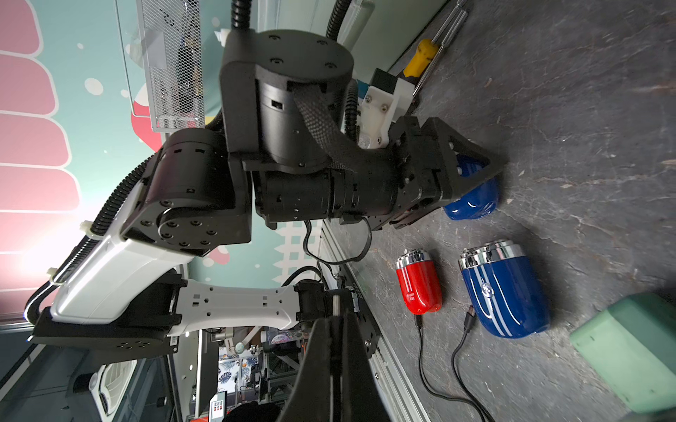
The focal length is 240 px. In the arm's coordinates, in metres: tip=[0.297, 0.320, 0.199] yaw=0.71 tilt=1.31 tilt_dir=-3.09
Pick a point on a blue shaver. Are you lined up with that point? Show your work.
Blue shaver: pixel (501, 280)
Going straight down, the gripper lands at: (608, 305)
Offset right in the image ≈ -0.047 m
Offset up in the image ≈ 0.010 m
Image right, in the arm's axes = (cos(yaw), sin(yaw)) = (cos(0.71), sin(0.71)) = (0.758, 0.652)
Image up, in the arm's axes = (-sin(yaw), cos(yaw)) = (-0.652, 0.758)
Move = offset right · image right + offset up · image up = -0.047 · (0.758, 0.652) + 0.010 · (-0.652, 0.758) = (-0.042, -0.023) m
Goal = tip + move = (0.297, 0.320) + (-0.042, -0.023) = (0.255, 0.297) m
Length of the move = √((-0.042)² + (-0.023)²) = 0.048 m
Lined up (within 0.02 m)? 0.048 ≥ 0.02, so no
